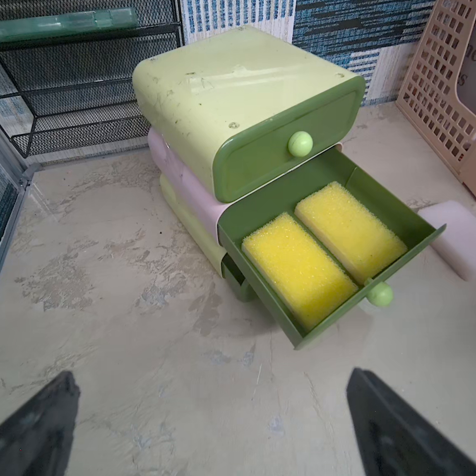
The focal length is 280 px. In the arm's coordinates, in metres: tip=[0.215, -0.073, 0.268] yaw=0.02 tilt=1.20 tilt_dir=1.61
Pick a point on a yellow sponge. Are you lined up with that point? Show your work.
Yellow sponge: at (364, 244)
Where the gripper would land if lowered straight down: (233, 456)
Error right in the picture ≈ 0.161 m
Error up in the picture ≈ 0.174 m
Picture right, in the arm's axes = (cos(yaw), sin(yaw)) = (cos(0.02), sin(0.02)) = (1.000, 0.020)
Picture up, in the arm's axes = (-sin(yaw), cos(yaw)) = (-0.020, 1.000)
Move = error right · picture right + error up · picture up = 0.161 · (1.000, 0.020) + 0.174 · (-0.020, 1.000) = (0.158, 0.177) m
Goal = tip + move = (0.215, -0.073) + (0.158, 0.177) = (0.373, 0.104) m
Length of the move = √(0.158² + 0.177²) = 0.237 m
Lined up (within 0.02 m)? 0.237 ≥ 0.02, so no
